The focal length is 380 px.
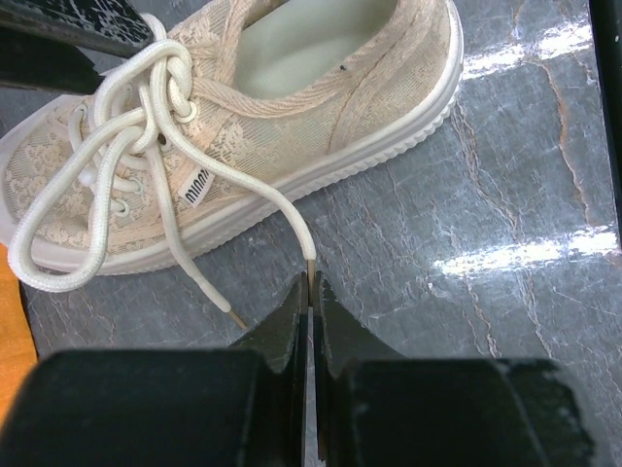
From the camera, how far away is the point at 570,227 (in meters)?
0.182

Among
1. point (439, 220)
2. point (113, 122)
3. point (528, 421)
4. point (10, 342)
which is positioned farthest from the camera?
point (10, 342)

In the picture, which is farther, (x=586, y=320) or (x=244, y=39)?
(x=586, y=320)

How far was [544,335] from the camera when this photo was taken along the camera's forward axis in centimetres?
19.0

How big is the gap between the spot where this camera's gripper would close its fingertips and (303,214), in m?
0.066

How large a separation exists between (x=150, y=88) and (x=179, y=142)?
2.1 cm

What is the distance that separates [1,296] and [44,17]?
0.718 ft

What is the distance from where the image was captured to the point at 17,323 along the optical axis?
25.1 cm

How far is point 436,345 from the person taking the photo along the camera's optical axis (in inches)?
7.96

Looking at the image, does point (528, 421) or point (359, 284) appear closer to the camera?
point (528, 421)

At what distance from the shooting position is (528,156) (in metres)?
0.182

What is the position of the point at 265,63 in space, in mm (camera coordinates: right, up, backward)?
(-21, 70, -154)

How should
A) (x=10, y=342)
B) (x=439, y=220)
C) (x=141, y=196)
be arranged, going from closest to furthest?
1. (x=141, y=196)
2. (x=439, y=220)
3. (x=10, y=342)

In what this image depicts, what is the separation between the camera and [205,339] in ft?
0.756

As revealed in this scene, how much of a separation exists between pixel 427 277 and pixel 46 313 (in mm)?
247

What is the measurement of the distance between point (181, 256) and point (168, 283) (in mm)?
61

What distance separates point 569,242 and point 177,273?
0.212 meters

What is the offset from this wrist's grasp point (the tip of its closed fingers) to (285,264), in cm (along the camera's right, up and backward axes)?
(-1.6, 0.2, -6.5)

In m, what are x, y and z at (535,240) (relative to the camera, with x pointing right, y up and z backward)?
(0.108, -0.003, -0.186)

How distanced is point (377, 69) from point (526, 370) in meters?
0.109

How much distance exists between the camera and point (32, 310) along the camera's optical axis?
10.04 inches

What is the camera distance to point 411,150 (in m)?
0.192

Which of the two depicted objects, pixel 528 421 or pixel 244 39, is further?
pixel 244 39

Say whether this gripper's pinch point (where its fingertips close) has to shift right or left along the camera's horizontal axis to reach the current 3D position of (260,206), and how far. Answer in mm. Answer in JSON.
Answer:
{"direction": "left", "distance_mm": 25}

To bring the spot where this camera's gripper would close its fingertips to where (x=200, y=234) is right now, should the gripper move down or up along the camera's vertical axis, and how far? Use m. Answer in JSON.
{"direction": "up", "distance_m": 0.019}

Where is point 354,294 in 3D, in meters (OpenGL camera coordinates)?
(0.020, -0.032, -0.208)

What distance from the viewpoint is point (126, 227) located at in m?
0.176
